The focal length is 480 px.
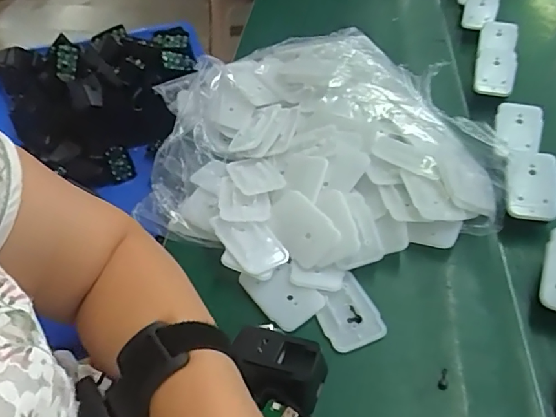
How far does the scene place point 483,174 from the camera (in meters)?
0.400

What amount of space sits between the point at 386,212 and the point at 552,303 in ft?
0.474

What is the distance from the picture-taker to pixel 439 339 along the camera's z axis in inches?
13.89

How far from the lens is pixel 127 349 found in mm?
264

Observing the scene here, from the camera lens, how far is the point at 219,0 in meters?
1.568

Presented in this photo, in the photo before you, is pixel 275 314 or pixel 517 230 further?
pixel 517 230

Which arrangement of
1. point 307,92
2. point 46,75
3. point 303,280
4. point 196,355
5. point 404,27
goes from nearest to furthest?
point 196,355, point 303,280, point 307,92, point 404,27, point 46,75

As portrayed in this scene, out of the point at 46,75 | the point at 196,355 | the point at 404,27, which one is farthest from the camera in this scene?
the point at 46,75

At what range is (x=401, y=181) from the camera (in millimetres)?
444

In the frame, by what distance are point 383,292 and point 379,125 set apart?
7.03 inches

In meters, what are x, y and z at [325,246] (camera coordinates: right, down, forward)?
(0.040, 0.032, 0.398)

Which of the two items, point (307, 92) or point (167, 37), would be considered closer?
point (307, 92)

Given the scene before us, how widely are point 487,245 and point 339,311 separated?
0.460 feet

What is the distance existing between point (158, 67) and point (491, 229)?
64.2cm

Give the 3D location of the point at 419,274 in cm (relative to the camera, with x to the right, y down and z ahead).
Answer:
(11.8, 5.5, 39.7)

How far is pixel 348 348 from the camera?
35.6 cm

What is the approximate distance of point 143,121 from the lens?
32.55 inches

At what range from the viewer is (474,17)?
0.644 metres

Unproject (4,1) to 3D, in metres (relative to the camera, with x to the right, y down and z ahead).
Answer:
(-1.193, -0.902, 2.120)

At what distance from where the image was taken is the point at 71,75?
0.860 meters

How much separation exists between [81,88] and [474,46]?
0.642m

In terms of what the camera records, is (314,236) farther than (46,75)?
No

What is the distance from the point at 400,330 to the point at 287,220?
0.130m
